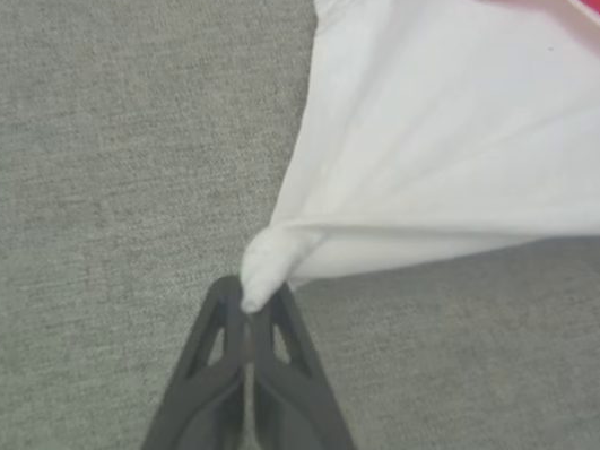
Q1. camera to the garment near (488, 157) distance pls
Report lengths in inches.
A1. About 6.3 in from the camera.

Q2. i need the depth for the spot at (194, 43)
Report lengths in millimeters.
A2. About 173 mm from the camera.

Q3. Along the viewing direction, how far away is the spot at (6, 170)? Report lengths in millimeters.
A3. About 146 mm.

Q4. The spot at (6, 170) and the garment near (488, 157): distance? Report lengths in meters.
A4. I'd say 0.133 m.

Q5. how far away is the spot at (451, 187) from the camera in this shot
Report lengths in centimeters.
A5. Roughly 15.4 cm from the viewpoint.

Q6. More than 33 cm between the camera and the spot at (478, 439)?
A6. no

